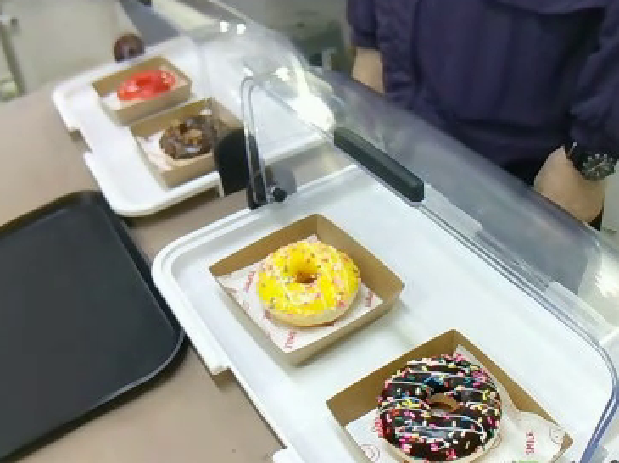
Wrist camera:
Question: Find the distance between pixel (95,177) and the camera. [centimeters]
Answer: 75.1 cm, roughly.

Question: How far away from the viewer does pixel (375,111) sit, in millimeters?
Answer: That's 487 mm.

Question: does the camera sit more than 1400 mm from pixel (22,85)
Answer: Yes

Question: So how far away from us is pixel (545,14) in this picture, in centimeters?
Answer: I'd say 63.1 cm.

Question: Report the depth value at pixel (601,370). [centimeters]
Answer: It's roughly 45.5 cm from the lens.

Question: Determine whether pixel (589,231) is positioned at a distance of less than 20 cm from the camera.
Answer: No

